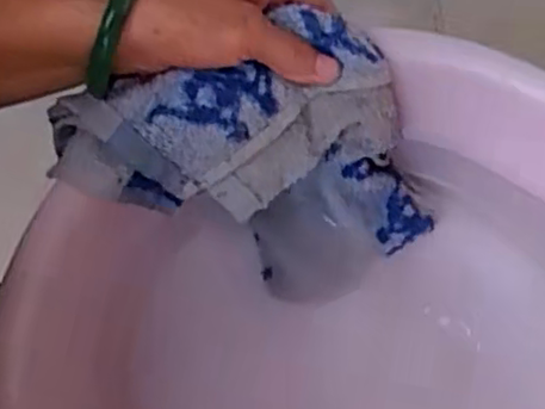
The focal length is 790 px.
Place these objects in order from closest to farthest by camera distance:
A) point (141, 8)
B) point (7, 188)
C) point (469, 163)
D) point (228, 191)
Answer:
1. point (141, 8)
2. point (228, 191)
3. point (469, 163)
4. point (7, 188)

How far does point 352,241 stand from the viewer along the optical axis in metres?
0.488

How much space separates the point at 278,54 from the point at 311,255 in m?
0.144

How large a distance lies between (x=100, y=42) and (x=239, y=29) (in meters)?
0.073

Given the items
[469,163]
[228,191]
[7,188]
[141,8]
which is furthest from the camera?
[7,188]

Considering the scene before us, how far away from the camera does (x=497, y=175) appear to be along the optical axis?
0.484 metres

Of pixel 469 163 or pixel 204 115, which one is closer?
pixel 204 115

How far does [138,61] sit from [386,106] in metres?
0.139

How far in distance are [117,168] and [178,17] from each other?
0.291ft

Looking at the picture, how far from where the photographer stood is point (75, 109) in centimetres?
41.8

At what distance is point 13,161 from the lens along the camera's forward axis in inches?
38.99

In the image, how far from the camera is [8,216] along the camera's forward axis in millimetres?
994

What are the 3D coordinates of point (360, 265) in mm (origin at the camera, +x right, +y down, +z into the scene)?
(55, 38, 491)

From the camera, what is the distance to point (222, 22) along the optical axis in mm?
377

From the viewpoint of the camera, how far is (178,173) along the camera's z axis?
16.48 inches

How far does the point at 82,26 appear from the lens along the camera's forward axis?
389mm

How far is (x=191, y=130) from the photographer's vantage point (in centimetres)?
40.6

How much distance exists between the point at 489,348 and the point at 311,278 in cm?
12.2

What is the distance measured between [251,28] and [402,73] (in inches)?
4.84

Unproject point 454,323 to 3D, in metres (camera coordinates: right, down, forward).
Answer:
(0.119, 0.078, 0.510)

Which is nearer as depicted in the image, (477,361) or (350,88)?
(350,88)

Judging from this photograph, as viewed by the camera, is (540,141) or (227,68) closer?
(227,68)

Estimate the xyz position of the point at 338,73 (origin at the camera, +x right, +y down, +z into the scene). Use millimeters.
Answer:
(35, -71, 423)
